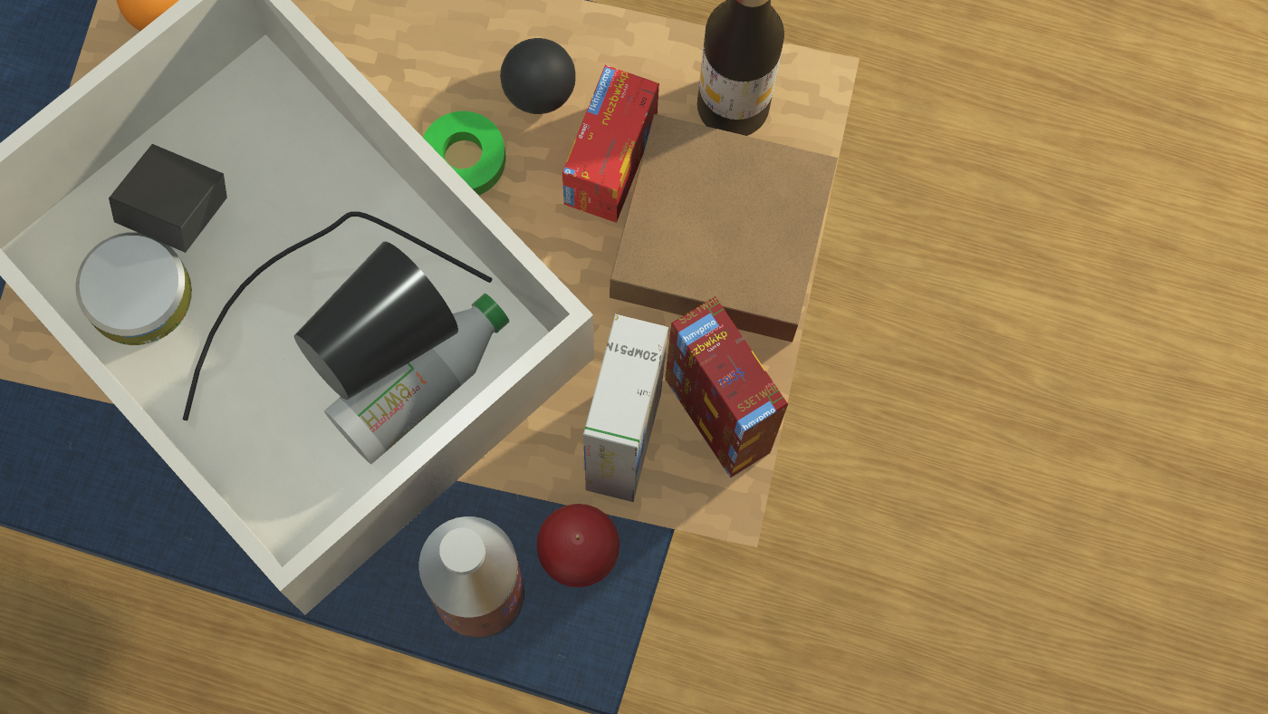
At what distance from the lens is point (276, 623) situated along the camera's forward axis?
225.3cm

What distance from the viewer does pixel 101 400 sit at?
155.2 cm

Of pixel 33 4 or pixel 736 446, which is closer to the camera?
pixel 736 446

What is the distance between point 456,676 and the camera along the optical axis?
2240 millimetres

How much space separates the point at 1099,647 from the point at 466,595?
1120 millimetres

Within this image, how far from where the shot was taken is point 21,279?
145.2cm

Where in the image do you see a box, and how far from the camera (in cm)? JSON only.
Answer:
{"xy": [724, 387], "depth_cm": 139.8}

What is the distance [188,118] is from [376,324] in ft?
0.997

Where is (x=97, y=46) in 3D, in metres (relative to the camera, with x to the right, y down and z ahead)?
(-0.443, -0.256, 1.632)

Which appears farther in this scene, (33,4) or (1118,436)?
(1118,436)

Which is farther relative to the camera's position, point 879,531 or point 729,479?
point 879,531

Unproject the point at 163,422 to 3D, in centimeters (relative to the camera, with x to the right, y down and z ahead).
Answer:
(-36.8, 5.1, 154.5)

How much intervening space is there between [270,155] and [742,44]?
0.407 meters

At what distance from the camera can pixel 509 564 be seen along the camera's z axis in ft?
4.511

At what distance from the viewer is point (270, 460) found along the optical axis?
5.046 feet

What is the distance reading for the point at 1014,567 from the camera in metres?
2.282

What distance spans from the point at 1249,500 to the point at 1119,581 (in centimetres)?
18.5

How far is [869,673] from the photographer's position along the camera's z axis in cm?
224.7
